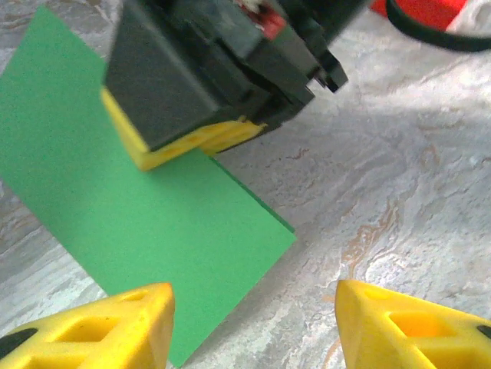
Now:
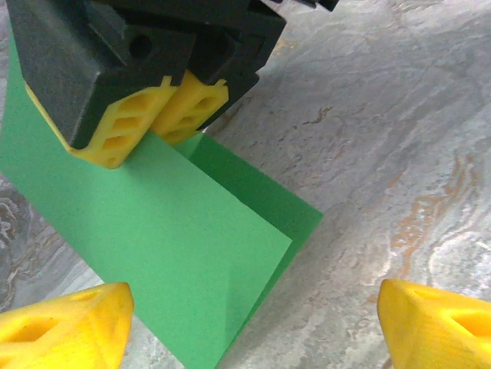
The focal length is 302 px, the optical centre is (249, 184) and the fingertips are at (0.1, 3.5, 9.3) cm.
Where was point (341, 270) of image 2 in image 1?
[305, 274]
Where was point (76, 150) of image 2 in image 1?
[148, 152]
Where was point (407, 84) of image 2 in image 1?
[361, 145]
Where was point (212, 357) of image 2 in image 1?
[194, 343]
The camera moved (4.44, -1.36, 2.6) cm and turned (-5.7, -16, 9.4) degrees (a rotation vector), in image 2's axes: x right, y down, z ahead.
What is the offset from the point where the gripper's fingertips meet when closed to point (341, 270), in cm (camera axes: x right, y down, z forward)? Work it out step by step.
Match in image 1: (305, 274)
Lens distortion: small
With the camera's turn undone = (305, 274) rotated by (5.7, 16, -9.4) degrees = (410, 231)
Shift in x = 410 - 341 = 69 px
Pixels from centre = 410 - 249 = 161 px
Depth = (focal length * move right - pixels from centre * move ahead) / shift = (302 * 4.44 - 161 * 2.6) / 69 = (1340.88 - 418.6) / 69 = 922.28 / 69 = 13.4 cm
Right of the camera = (x - centre x) * depth / focal length = (341 - 249) * 13.4 / 302 = 4.1 cm
Down from the camera = (y - centre y) * depth / focal length = (270 - 184) * 13.4 / 302 = 3.8 cm
Offset = (right, down, depth) - fingertips = (4.1, 3.8, 13.4) - (0.1, 3.5, 9.3) = (4.0, 0.3, 4.1) cm
Is that point where the fingertips would close? no
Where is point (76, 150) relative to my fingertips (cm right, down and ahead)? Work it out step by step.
Match in image 1: (148, 152)
Lens distortion: small
With the camera's turn undone = (148, 152) rotated by (5.7, 16, -9.4) degrees = (229, 133)
Shift in x = 229 - 76 = 153 px
Pixels from centre = 229 - 249 = -20 px
Depth = (focal length * move right - pixels from centre * move ahead) / shift = (302 * 4.44 - (-20) * 2.6) / 153 = (1340.88 - (-52)) / 153 = 1392.88 / 153 = 9.1 cm
Right of the camera = (x - centre x) * depth / focal length = (76 - 249) * 9.1 / 302 = -5.2 cm
Down from the camera = (y - centre y) * depth / focal length = (150 - 184) * 9.1 / 302 = -1.0 cm
Offset = (right, down, depth) - fingertips = (-5.2, -1.0, 9.1) - (0.1, 3.5, 9.3) = (-5.3, -4.5, -0.2) cm
Is that point where the fingertips would close? no
